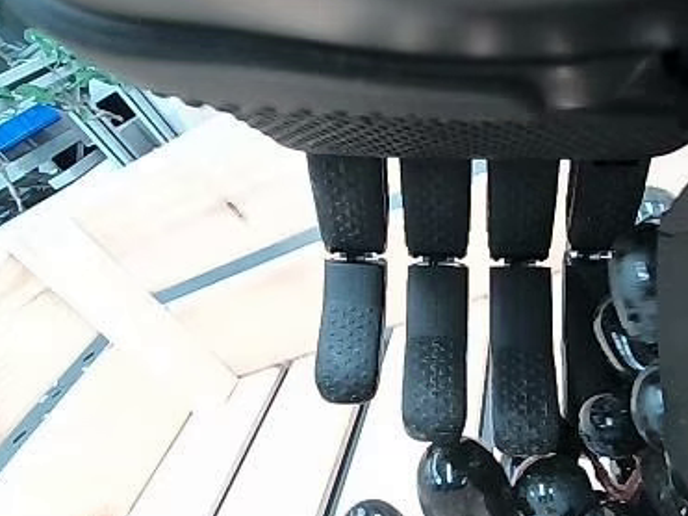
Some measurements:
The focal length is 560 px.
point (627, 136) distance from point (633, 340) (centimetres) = 5
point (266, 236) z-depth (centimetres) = 33
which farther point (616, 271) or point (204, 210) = point (204, 210)
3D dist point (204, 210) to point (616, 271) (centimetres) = 26
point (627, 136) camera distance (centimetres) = 7
